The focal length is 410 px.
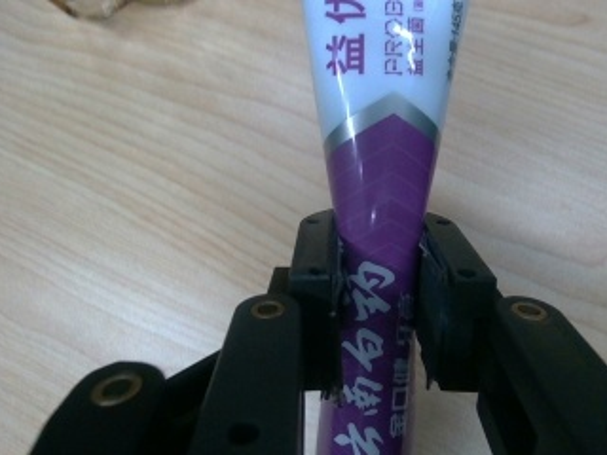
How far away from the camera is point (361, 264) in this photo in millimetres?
87

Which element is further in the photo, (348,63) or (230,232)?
(230,232)

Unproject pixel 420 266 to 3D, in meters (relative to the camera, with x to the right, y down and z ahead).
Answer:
(0.026, 0.009, 0.090)

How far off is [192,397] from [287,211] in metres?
0.123

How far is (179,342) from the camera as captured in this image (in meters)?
0.182

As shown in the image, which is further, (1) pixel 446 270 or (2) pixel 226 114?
(2) pixel 226 114

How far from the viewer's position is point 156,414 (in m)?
0.057

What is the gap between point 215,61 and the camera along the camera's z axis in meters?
0.204

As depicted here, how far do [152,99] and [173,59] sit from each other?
2.3 cm

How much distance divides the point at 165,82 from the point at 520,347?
19.8 centimetres

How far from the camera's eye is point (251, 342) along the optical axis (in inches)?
2.52

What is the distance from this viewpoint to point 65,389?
18.5 cm

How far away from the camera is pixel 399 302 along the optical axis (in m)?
0.088

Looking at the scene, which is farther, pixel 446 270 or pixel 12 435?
pixel 12 435

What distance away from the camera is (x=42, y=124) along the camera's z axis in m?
0.211

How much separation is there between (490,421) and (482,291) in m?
0.023

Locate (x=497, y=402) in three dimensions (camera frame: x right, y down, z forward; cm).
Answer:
(3.4, 3.1, 7.0)

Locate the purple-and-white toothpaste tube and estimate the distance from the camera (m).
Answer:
[386, 162], 0.081 m
